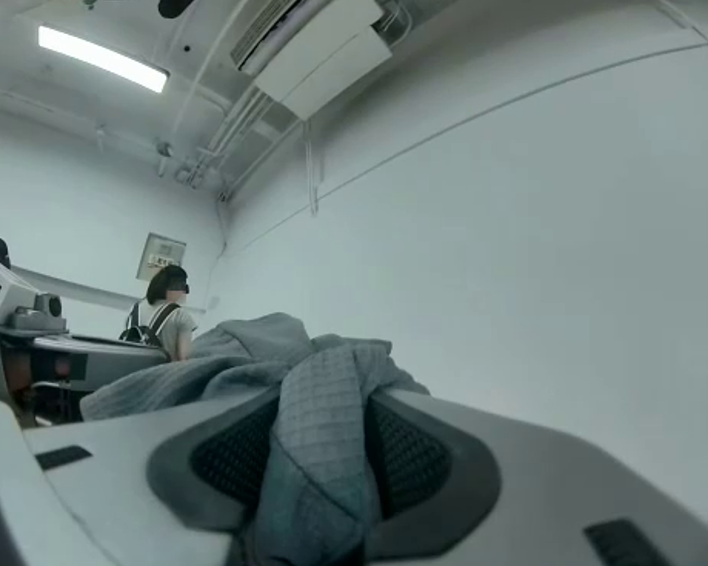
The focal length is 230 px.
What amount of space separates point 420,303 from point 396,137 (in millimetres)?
1004

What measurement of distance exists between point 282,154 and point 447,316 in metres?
2.257

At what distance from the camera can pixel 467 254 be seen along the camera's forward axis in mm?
909

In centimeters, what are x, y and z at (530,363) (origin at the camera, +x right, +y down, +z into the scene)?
(60.0, 27.5, 69.1)

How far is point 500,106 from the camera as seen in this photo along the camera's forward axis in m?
0.871

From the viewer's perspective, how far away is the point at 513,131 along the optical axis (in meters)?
0.832

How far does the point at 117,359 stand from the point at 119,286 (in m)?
2.817

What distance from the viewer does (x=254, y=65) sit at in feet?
3.853

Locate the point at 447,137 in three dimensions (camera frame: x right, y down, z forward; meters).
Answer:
(0.494, -0.729, 1.042)

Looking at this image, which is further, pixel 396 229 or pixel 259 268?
pixel 259 268

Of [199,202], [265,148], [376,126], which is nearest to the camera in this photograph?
[376,126]

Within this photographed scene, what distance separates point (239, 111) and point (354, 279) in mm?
1953

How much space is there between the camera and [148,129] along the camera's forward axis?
5.667 feet

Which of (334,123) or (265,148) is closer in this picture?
(334,123)

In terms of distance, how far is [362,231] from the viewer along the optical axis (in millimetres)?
1289

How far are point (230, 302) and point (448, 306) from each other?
6.933 ft

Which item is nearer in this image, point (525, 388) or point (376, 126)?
point (525, 388)

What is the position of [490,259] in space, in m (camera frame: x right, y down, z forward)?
(0.527, -0.086, 0.849)

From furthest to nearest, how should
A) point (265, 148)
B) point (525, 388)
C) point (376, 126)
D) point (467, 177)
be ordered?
point (265, 148) → point (376, 126) → point (467, 177) → point (525, 388)

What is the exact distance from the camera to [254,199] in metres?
2.372

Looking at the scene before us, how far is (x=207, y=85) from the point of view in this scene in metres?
1.512

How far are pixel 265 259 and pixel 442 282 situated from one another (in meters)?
1.505

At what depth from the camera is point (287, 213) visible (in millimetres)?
1841
